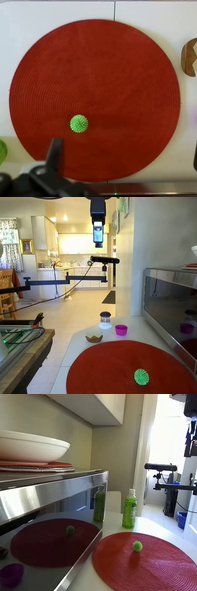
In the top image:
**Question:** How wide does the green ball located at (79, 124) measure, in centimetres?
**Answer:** 3.9 centimetres.

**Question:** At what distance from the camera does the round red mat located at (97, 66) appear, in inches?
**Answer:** 20.0 inches.

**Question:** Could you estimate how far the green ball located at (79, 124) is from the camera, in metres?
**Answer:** 0.514 metres.

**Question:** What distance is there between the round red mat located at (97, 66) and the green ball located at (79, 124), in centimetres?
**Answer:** 12.7 centimetres.

